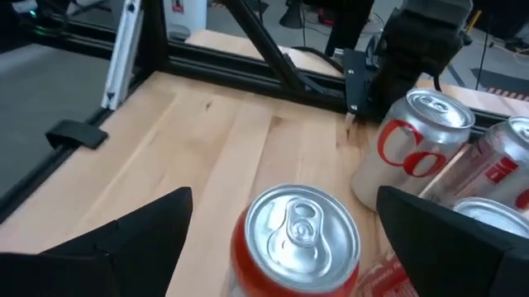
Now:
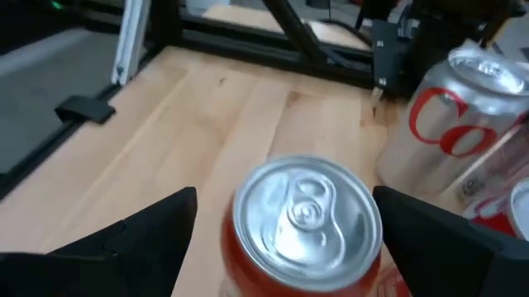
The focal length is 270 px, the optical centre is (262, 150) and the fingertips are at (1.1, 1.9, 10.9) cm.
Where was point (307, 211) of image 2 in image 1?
[302, 230]
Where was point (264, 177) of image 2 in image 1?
[266, 202]
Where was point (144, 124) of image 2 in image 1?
[137, 149]
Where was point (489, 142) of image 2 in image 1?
[441, 165]
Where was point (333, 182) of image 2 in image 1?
[321, 206]
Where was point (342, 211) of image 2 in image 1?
[329, 230]
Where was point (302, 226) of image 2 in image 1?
[299, 242]
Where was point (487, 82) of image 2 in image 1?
[436, 117]
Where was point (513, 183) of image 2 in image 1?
[459, 199]
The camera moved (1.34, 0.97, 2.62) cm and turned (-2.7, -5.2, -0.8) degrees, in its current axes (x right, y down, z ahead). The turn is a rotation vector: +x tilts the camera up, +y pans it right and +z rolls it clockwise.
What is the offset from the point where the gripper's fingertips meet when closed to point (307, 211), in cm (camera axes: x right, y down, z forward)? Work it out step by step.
Match in image 1: (302, 230)
Lens distortion: small
With the camera's turn undone = (302, 230) rotated by (2.7, 5.2, 0.8) degrees = (326, 218)
Shift in x = 326 − 307 = 19 px
Pixels from centre = 326 − 262 = 64 px
Depth = (focal length × move right − pixels from centre × move ahead) / shift = (270 × 1.34 − 64 × 2.62) / 19 = (361.8 − 167.68) / 19 = 194.12 / 19 = 10.2 cm
Right of the camera = (x − centre x) × depth / focal length = (307 − 262) × 10.2 / 270 = 1.7 cm
Down from the camera = (y − centre y) × depth / focal length = (211 − 150) × 10.2 / 270 = 2.3 cm
From the fingertips = (right, down, depth) − fingertips = (1.7, 2.3, 10.2) − (1.1, 1.9, 10.9) = (0.6, 0.4, -0.7) cm
Between the fingers? yes
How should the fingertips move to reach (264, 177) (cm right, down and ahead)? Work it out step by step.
Match in image 1: (266, 202)
Lens distortion: small
With the camera's turn undone = (266, 202) rotated by (2.7, 5.2, 0.8) degrees = (290, 189)
Shift in x = 290 − 264 = 26 px
Pixels from centre = 290 − 262 = 28 px
Depth = (focal length × move right − pixels from centre × move ahead) / shift = (270 × 1.34 − 28 × 2.62) / 26 = (361.8 − 73.36) / 26 = 288.44 / 26 = 11.1 cm
Right of the camera = (x − centre x) × depth / focal length = (264 − 262) × 11.1 / 270 = 0.1 cm
Down from the camera = (y − centre y) × depth / focal length = (177 − 150) × 11.1 / 270 = 1.1 cm
From the fingertips = (right, down, depth) − fingertips = (0.1, 1.1, 11.1) − (1.1, 1.9, 10.9) = (-1.0, -0.8, 0.2) cm
Between the fingers? yes
